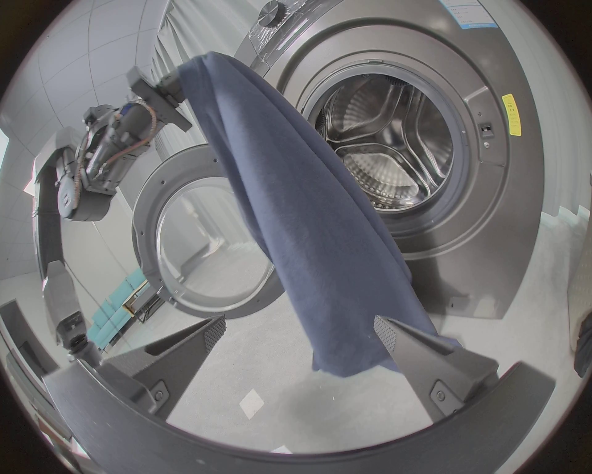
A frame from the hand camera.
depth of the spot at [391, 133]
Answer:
around 0.398 m
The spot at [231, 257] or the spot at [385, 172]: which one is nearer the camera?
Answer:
the spot at [231, 257]
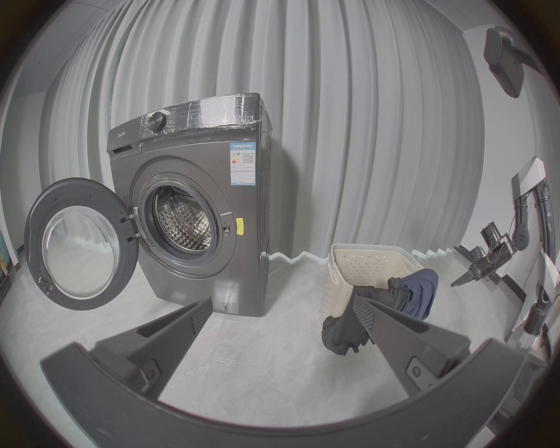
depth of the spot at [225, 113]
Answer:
around 0.308 m
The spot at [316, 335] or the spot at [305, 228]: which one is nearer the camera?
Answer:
the spot at [316, 335]
